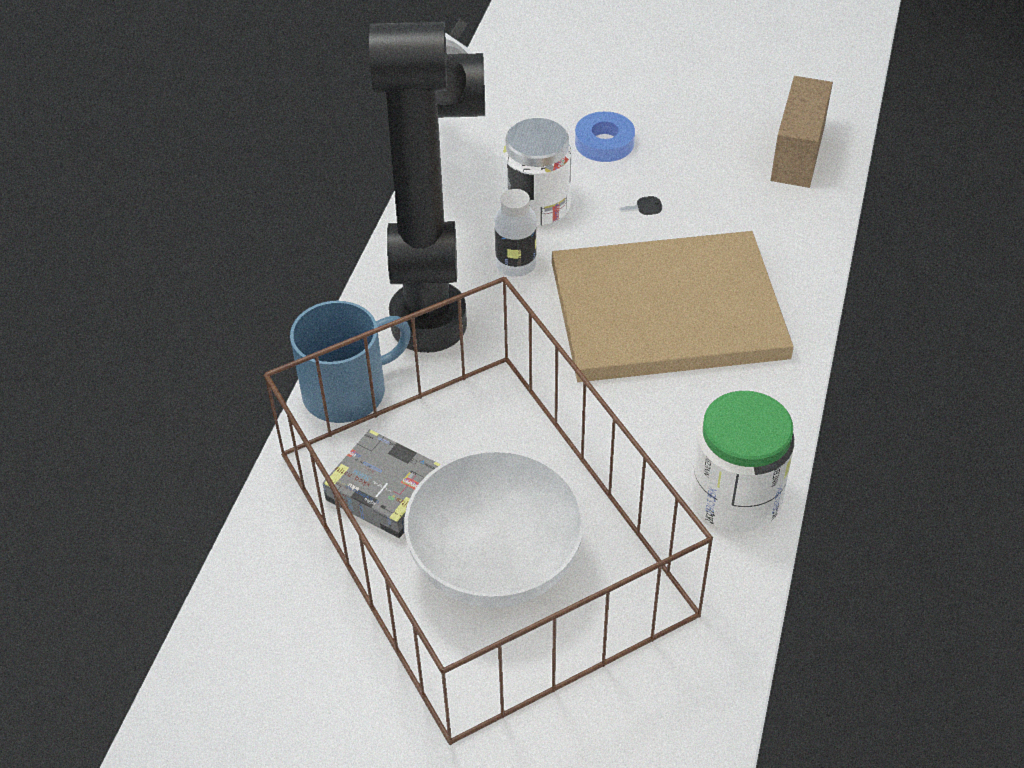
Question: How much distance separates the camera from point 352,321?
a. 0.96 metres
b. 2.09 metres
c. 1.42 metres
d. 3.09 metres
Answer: c

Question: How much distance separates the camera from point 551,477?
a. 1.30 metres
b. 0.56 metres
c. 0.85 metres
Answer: a

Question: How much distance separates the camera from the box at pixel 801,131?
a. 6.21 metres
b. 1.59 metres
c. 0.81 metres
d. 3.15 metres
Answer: b

